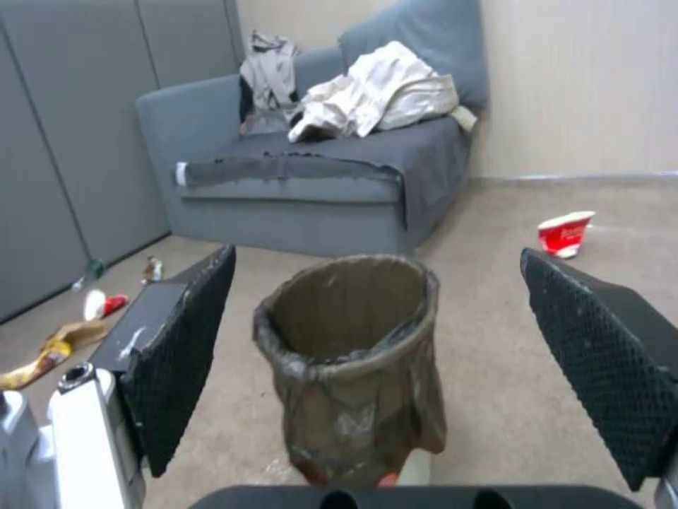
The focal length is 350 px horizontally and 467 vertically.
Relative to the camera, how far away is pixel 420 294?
0.51 meters

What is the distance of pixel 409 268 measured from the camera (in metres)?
0.53

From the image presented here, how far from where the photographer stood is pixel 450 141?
1.25 meters

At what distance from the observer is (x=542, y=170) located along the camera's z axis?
57.61 inches

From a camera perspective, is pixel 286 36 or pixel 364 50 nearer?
pixel 364 50

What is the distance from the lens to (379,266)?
0.57 meters

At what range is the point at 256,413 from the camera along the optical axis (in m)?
0.73

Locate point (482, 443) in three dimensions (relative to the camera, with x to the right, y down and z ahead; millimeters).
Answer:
(236, 225, 575)

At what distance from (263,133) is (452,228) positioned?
1.04m

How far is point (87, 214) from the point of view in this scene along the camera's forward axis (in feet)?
5.28

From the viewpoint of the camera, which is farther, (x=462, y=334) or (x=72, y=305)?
(x=72, y=305)

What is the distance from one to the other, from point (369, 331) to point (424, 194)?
0.58 meters

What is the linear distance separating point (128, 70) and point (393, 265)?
1.73m

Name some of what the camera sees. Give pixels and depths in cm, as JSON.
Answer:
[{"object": "crushed red cup", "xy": [564, 234], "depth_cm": 95.1}, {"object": "trash can", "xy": [353, 367], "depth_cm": 37.4}]

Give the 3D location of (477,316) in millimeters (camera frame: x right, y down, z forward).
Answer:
(335, 98, 846)

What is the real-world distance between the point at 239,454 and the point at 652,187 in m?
1.48

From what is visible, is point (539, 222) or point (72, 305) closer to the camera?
point (539, 222)

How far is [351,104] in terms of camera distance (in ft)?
4.20
